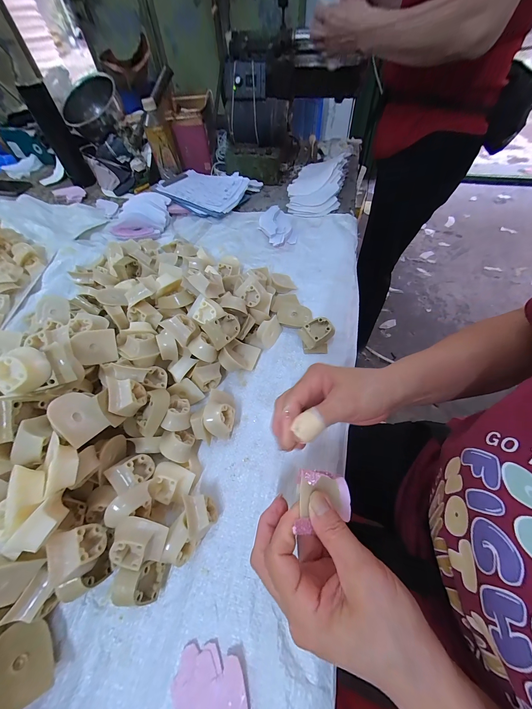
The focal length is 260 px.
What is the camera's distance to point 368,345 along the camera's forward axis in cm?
123.7

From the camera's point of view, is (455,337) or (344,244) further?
(344,244)

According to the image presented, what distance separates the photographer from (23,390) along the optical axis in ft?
0.81

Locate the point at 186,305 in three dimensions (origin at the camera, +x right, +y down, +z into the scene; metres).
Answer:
(-0.116, -0.071, 0.372)

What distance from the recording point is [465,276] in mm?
1487

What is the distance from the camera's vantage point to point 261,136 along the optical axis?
0.66 meters

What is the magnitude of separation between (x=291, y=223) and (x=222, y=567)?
25.44 inches

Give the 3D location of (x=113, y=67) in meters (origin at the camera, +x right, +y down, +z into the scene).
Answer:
(-0.935, -1.755, 1.560)

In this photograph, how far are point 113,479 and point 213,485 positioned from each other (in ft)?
0.36

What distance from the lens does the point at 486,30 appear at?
1.284 ft

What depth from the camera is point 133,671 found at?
233mm

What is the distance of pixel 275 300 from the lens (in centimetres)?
46.0

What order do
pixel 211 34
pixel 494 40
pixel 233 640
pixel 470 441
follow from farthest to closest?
1. pixel 211 34
2. pixel 494 40
3. pixel 233 640
4. pixel 470 441

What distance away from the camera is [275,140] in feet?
2.21

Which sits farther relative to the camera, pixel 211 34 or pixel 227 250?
pixel 211 34

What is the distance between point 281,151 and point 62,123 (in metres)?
0.58

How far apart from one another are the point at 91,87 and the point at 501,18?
95.7cm

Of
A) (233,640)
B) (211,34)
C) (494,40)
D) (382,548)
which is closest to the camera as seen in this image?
(233,640)

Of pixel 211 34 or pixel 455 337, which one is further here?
pixel 211 34

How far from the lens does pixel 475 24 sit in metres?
0.38

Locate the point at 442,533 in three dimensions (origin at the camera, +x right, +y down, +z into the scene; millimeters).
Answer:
(148, 150, 215)

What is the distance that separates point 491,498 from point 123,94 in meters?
2.53

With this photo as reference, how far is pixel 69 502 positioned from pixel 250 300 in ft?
1.09
